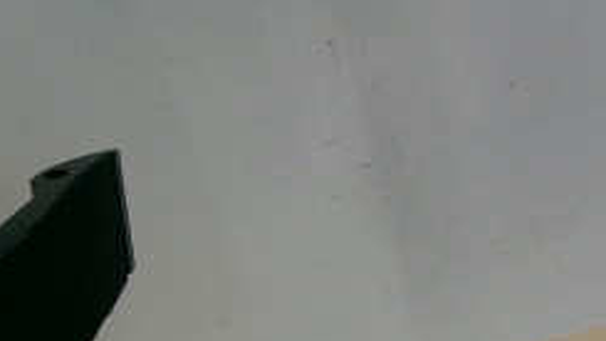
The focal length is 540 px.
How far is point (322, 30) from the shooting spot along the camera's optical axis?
0.744ft

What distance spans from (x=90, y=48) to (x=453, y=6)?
15.7cm

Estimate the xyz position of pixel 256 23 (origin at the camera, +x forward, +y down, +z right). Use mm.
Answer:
(226, -63, -20)

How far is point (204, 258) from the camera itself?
0.886 feet

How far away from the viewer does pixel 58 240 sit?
80 mm

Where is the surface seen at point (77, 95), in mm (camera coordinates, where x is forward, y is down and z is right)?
(240, -34, -100)

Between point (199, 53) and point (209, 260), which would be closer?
point (199, 53)

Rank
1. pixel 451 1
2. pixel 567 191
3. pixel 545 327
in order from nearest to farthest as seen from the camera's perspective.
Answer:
pixel 451 1 < pixel 567 191 < pixel 545 327

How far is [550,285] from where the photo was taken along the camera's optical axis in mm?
274

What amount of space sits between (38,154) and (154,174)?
5.4 cm

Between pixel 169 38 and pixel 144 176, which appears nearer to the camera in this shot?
pixel 169 38

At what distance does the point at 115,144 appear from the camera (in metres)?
0.248

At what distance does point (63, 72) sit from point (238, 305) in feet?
0.459

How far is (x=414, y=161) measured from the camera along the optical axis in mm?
249

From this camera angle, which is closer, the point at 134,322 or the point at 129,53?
the point at 129,53

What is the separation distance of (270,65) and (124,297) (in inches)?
5.56

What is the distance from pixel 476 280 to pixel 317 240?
0.274 feet

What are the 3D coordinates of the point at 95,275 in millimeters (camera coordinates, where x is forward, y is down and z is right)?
(91, 17, -34)

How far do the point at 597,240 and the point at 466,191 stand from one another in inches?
2.89

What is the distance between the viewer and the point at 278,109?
240mm

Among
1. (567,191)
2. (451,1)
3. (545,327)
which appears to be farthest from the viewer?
(545,327)

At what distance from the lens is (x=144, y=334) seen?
0.288 metres

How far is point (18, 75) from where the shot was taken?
0.237 meters
